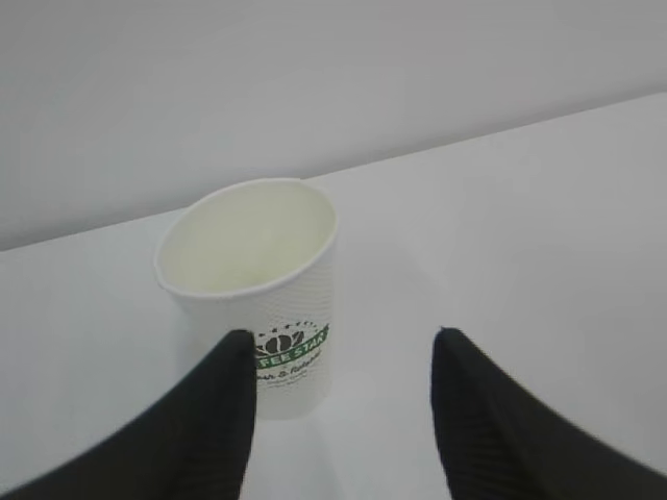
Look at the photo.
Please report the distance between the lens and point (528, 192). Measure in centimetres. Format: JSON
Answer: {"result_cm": 50.1}
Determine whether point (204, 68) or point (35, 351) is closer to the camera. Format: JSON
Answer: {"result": "point (35, 351)"}
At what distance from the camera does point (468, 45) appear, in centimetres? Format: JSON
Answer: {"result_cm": 53.2}
